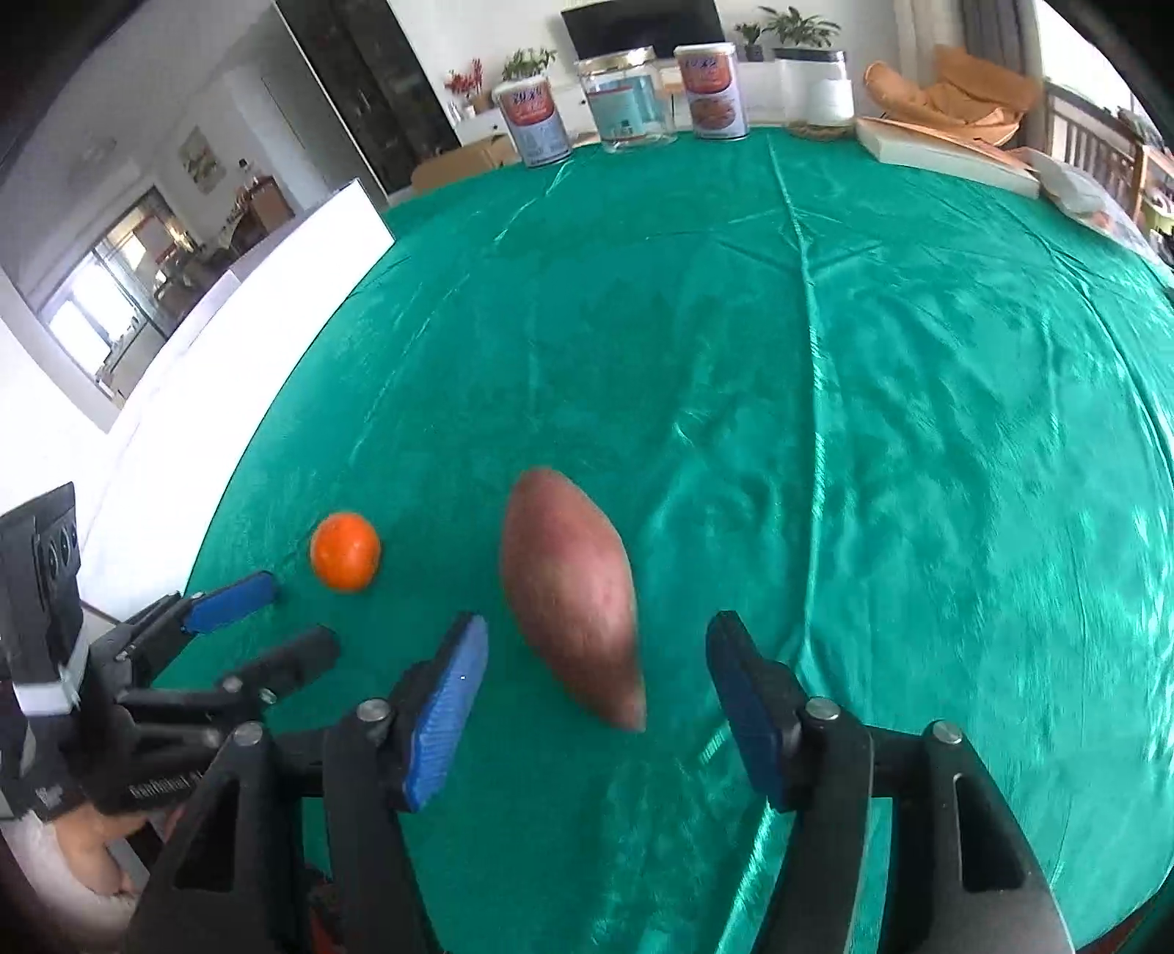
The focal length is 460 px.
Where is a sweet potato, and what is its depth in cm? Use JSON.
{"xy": [572, 594], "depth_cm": 11.4}
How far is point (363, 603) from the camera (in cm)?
17.3
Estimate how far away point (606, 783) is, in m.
0.115
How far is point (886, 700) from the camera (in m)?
0.104
